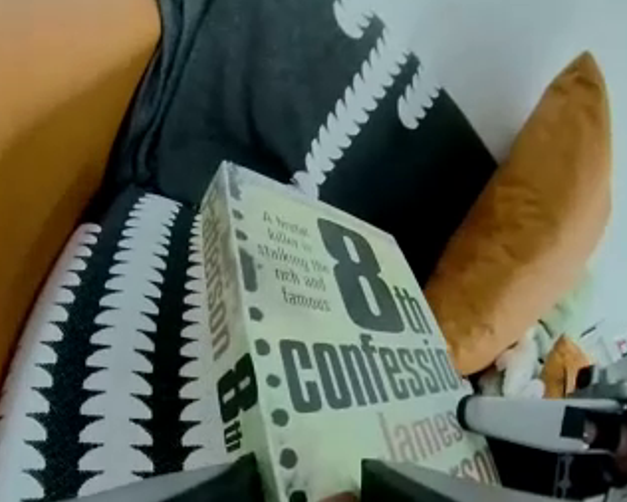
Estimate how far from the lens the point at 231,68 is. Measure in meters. The depth is 0.299 meters.
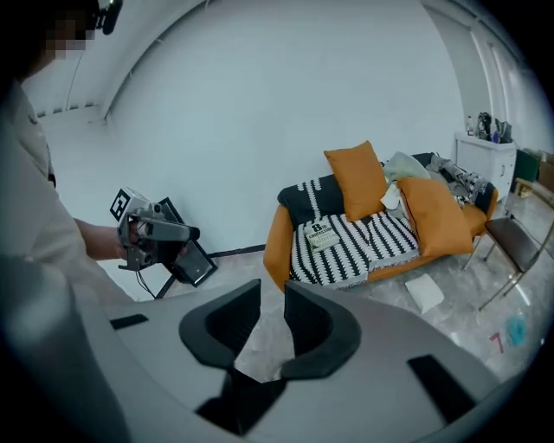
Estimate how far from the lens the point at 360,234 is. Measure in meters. The depth is 0.708 meters.
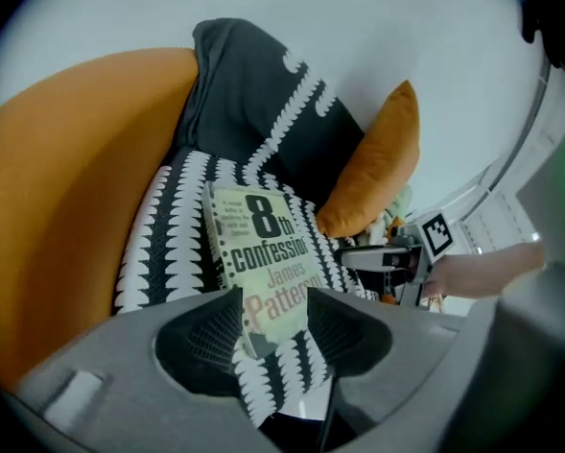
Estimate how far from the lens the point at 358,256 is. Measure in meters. The depth is 0.195 meters.
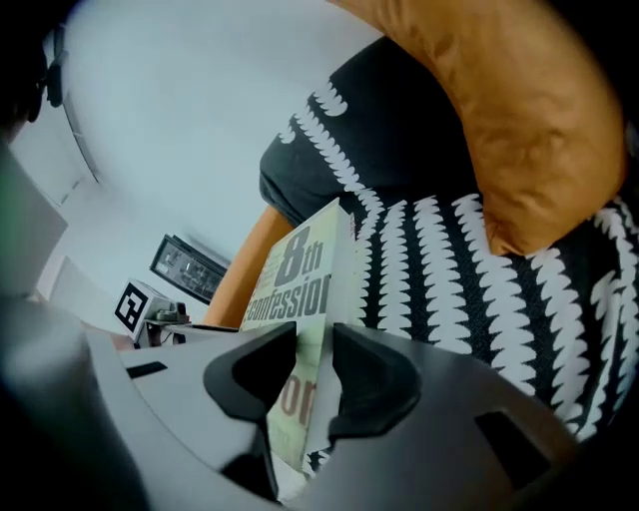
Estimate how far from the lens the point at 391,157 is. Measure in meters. The depth is 0.237 meters.
